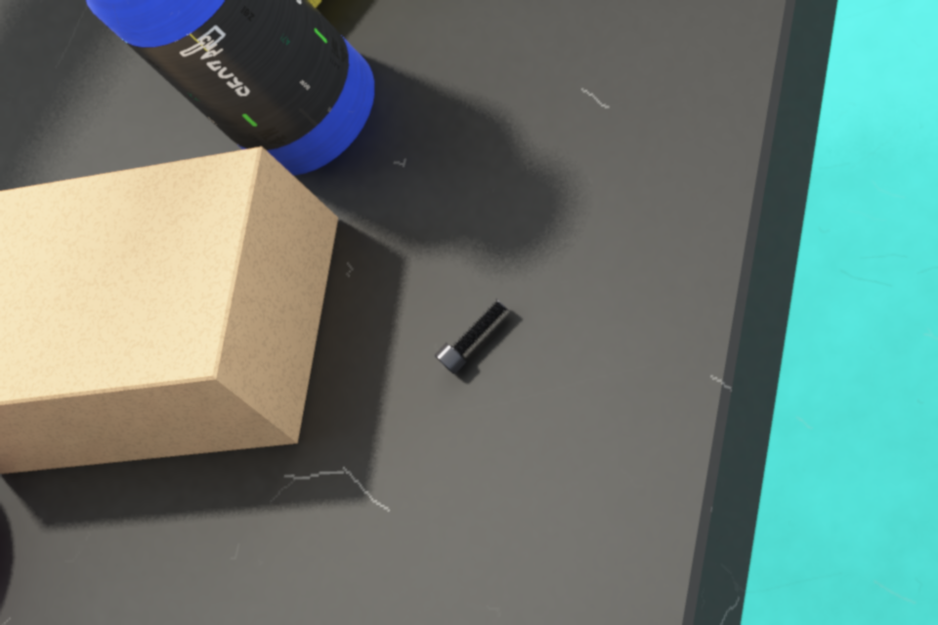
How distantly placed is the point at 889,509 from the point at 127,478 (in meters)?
0.816

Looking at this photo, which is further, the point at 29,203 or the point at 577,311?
the point at 29,203

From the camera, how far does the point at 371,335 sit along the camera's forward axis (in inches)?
28.64

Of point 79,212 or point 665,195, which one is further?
point 79,212

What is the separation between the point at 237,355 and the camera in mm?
701

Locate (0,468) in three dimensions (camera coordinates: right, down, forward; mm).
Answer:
(-140, 46, 769)

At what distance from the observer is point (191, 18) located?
0.708m

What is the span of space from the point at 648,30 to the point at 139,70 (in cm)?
18.5

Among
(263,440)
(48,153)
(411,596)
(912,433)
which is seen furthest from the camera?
(912,433)

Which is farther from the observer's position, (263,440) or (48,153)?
(48,153)

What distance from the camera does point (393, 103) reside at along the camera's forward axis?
766 millimetres

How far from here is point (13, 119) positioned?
847mm

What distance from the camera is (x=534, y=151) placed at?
0.730m

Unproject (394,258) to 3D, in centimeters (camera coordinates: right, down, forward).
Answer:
(-2.1, -1.6, 73.7)

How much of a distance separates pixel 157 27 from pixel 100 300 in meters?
0.079

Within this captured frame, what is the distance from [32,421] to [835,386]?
87.9cm

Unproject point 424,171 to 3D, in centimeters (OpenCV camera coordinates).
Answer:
(-1.3, -4.1, 74.7)

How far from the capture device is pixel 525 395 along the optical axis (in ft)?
2.268

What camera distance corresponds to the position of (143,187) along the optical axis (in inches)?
29.03

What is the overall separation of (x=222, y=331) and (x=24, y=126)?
0.178 metres

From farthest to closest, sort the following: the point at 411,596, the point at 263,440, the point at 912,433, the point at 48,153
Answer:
1. the point at 912,433
2. the point at 48,153
3. the point at 263,440
4. the point at 411,596

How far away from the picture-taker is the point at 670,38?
2.377ft

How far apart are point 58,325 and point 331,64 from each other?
11.0 cm
